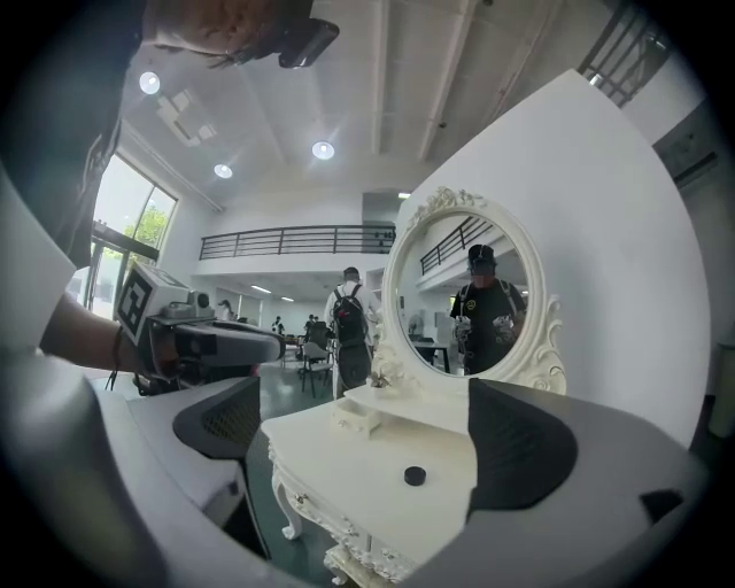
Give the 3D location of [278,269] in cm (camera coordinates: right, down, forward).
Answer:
(-206.2, -51.5, 374.7)

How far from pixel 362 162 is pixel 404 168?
3.778ft

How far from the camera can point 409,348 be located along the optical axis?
621 mm

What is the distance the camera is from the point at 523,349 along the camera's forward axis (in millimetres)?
369

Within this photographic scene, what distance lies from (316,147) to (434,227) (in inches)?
164.35

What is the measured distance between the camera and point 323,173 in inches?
157.09

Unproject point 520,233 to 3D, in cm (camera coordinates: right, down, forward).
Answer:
(47.1, -17.8, 41.8)

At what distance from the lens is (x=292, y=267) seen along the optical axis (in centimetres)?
379.3

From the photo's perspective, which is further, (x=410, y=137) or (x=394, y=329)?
(x=410, y=137)

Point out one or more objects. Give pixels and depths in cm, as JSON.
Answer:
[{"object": "small white open box", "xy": [354, 416], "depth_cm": 47.5}]

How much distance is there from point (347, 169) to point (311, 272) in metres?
2.870

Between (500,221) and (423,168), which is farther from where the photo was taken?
(423,168)

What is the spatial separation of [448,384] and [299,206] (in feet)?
15.719

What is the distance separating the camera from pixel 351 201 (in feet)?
13.821

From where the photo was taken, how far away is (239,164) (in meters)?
3.253

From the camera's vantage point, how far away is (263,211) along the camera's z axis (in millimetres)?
3915

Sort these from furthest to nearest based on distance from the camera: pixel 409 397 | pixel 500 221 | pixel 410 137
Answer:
pixel 410 137 > pixel 409 397 > pixel 500 221

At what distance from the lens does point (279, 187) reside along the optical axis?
4.033 m
